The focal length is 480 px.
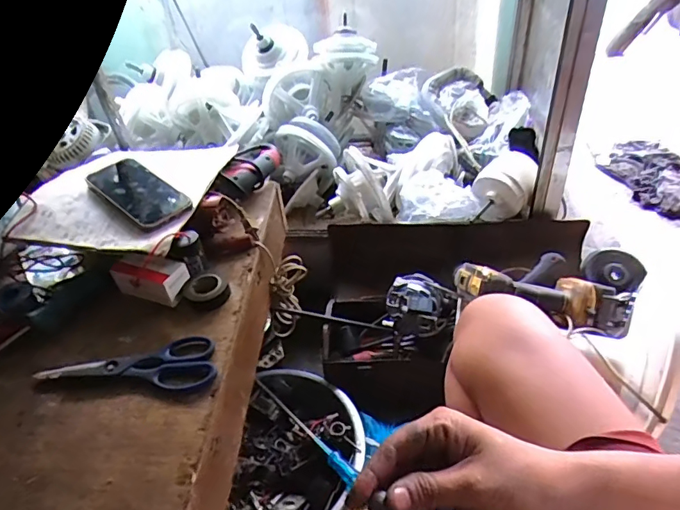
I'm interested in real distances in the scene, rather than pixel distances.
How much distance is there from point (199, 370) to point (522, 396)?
34.6 cm

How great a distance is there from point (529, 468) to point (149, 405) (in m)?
0.39

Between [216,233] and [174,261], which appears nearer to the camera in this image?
[174,261]

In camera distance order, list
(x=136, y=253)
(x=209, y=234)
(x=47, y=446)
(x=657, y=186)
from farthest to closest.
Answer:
(x=657, y=186) → (x=209, y=234) → (x=136, y=253) → (x=47, y=446)

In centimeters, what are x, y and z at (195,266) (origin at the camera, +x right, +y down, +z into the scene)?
(-19.3, 1.5, 64.2)

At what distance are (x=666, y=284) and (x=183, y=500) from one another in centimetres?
104.9

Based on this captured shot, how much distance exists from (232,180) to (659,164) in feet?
4.01

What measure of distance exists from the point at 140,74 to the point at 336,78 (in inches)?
17.16

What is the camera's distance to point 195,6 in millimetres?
1302

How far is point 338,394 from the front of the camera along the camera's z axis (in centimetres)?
77.7

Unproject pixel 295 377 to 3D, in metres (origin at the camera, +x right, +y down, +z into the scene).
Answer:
(-0.076, 0.209, 0.821)

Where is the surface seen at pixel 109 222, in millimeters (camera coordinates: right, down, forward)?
(-311, -44, 650)

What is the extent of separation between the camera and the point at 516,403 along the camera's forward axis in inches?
19.54

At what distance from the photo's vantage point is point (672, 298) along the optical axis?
40.30 inches

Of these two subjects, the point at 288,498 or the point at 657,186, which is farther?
the point at 657,186

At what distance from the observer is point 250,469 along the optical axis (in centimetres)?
65.9

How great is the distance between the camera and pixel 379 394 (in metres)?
0.79

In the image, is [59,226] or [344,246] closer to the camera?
[59,226]

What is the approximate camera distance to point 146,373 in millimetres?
538

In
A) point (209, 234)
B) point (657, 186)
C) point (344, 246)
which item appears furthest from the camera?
point (657, 186)

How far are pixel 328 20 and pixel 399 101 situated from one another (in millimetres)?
384

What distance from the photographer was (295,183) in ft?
3.27

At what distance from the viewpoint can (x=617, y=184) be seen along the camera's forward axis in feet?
4.43
